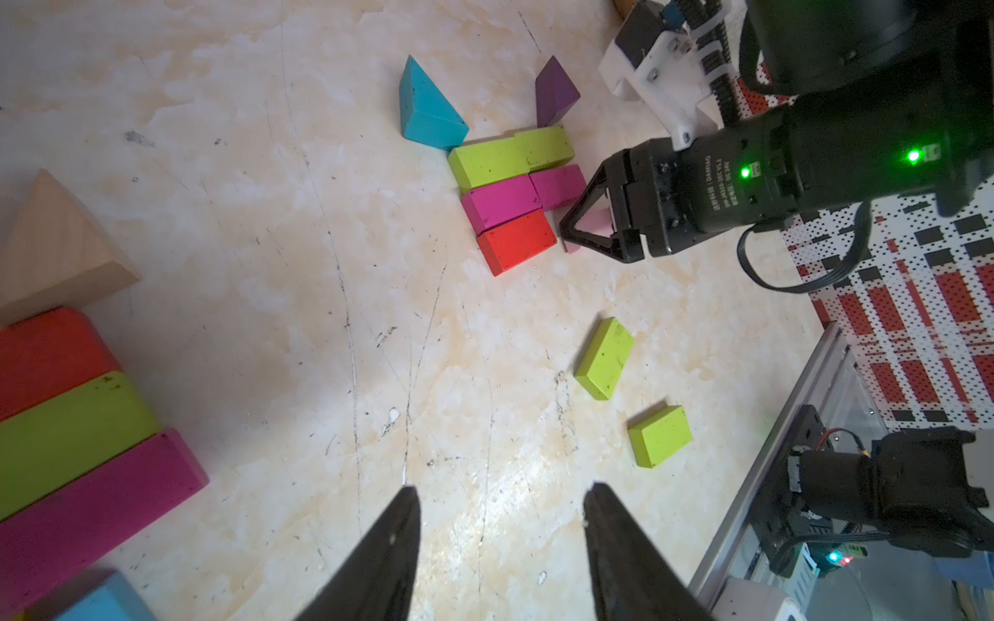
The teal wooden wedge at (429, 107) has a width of 3.5 cm.
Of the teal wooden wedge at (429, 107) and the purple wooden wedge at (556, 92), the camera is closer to the teal wooden wedge.
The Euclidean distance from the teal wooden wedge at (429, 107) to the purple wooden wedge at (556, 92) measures 13.0 cm.
